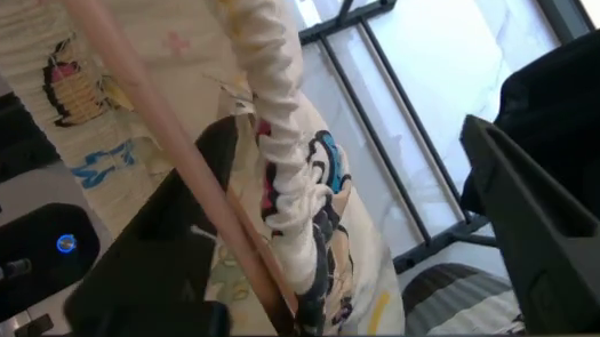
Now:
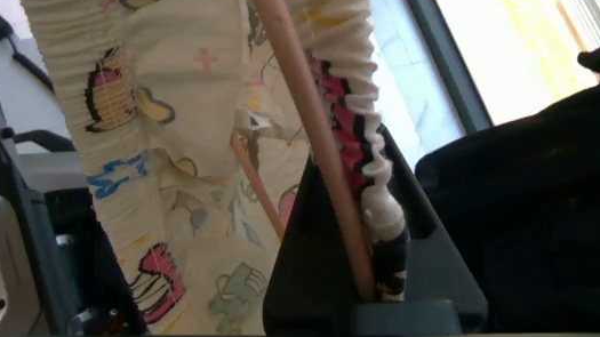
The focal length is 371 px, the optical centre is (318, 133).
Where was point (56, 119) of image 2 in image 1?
hidden
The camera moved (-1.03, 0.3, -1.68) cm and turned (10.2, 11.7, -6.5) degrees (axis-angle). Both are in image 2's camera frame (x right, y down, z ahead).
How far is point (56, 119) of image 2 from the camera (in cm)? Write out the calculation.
In image 1: hidden, so can't triangulate
Estimated depth ≈ 92.1 cm
